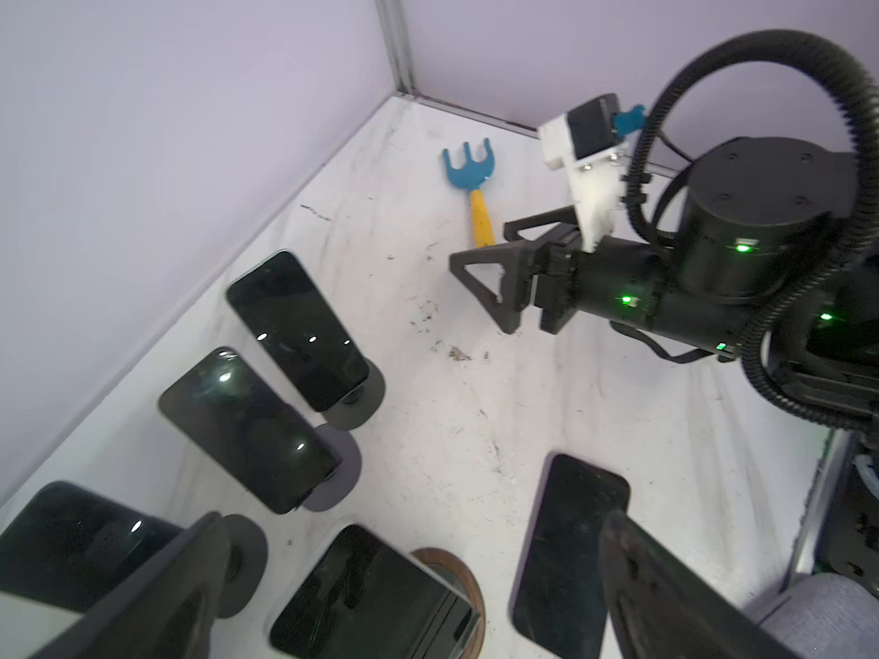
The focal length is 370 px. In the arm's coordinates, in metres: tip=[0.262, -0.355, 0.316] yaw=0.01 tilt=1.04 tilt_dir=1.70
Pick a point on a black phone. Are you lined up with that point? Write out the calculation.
Black phone: at (278, 303)
Going straight down, the gripper lands at: (486, 559)
Offset right in the picture ≈ -0.159 m
Offset up in the picture ≈ 0.186 m
Picture right, in the arm's axes = (cos(yaw), sin(yaw)) = (cos(0.01), sin(0.01)) = (1.000, 0.010)
Picture up, in the arm's axes = (-sin(yaw), cos(yaw)) = (-0.010, 1.000)
Move = offset right * picture right + offset up * picture up = -0.159 * (1.000, 0.010) + 0.186 * (-0.010, 1.000) = (-0.161, 0.184) m
New position = tip + move = (0.262, -0.355) + (-0.161, 0.184) = (0.101, -0.171) m
Length of the move = sqrt((-0.161)^2 + 0.184^2) = 0.244 m
Lined up (within 0.02 m)? 0.244 >= 0.02, so no
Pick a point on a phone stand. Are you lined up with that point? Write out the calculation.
Phone stand: at (347, 415)
Going straight down, the gripper lands at: (486, 559)
Offset right in the picture ≈ -0.146 m
Offset up in the picture ≈ 0.136 m
Picture right, in the arm's axes = (cos(yaw), sin(yaw)) = (cos(0.01), sin(0.01)) = (1.000, 0.010)
Picture up, in the arm's axes = (-sin(yaw), cos(yaw)) = (-0.010, 1.000)
Move = offset right * picture right + offset up * picture up = -0.146 * (1.000, 0.010) + 0.136 * (-0.010, 1.000) = (-0.147, 0.135) m
New position = tip + move = (0.262, -0.355) + (-0.147, 0.135) = (0.115, -0.220) m
Length of the move = sqrt((-0.147)^2 + 0.135^2) = 0.200 m
Lined up (within 0.02 m)? 0.200 >= 0.02, so no
